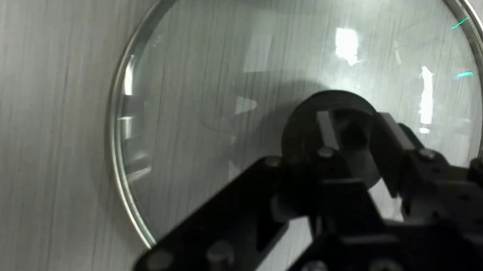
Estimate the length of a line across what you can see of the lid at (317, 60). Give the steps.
True span ≈ 24.5 cm
Edges: (109, 114), (478, 19)
Apparent span = √((478 - 109)² + (114 - 19)²) = 381 px
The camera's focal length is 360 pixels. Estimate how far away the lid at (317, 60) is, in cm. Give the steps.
Depth = focal length · true span / apparent span = 360 · 24.5 / 381 = 23.1 cm
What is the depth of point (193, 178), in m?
0.23
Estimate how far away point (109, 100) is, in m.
0.22
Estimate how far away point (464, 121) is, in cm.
25.6
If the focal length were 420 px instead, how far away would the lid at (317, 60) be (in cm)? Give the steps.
Depth = focal length · true span / apparent span = 420 · 24.5 / 381 = 27.0 cm
